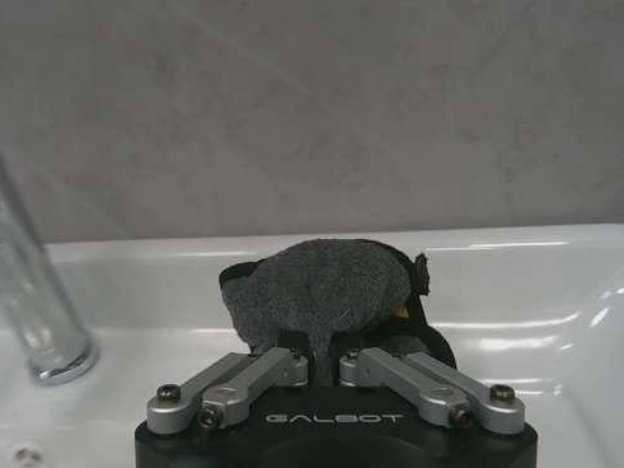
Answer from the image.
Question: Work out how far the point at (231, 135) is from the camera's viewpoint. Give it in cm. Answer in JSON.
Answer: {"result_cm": 33.4}

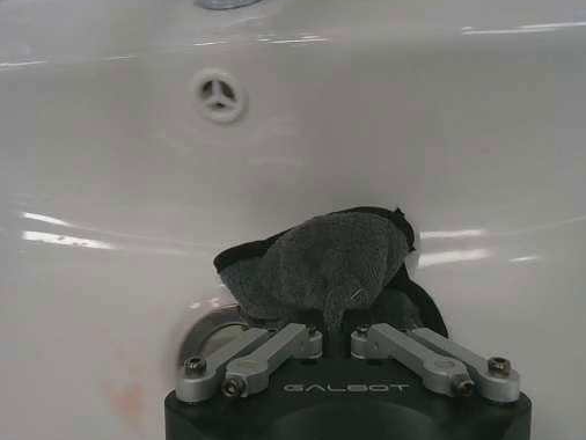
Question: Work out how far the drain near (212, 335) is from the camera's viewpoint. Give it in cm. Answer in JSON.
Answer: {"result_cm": 25.2}

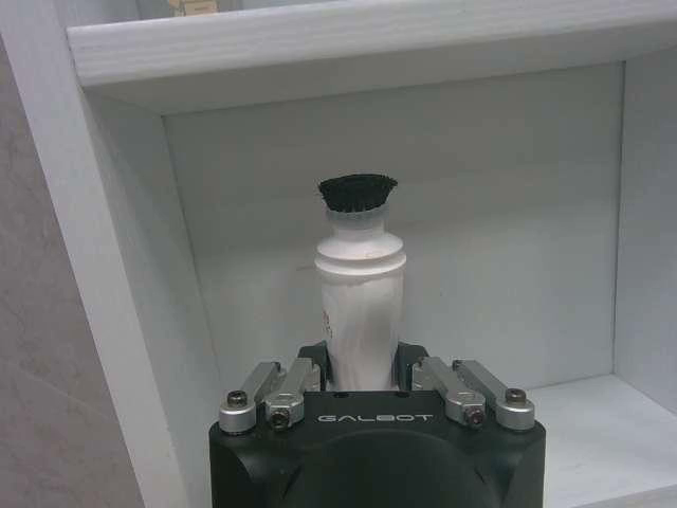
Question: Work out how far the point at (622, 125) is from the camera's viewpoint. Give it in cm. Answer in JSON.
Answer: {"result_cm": 24.6}

